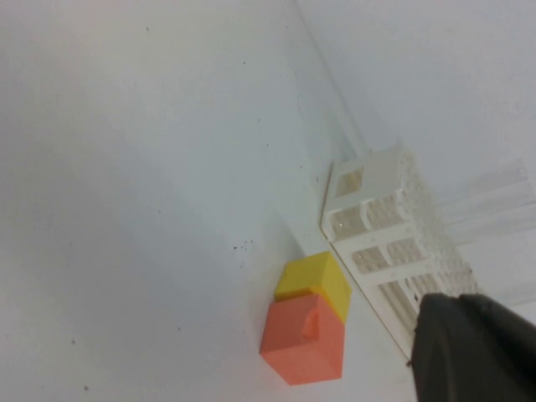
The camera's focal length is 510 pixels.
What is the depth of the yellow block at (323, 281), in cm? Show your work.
Real span ≈ 4.6 cm
Endpoints: (284, 269), (351, 291)
Span in the image = √((351 - 284)² + (291 - 269)²) = 71 px
Distance = focal length × real span / span in the image = 510 × 4.6 / 71 = 33.0 cm
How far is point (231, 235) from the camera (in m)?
0.302
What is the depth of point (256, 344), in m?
0.282
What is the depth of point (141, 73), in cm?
29.3
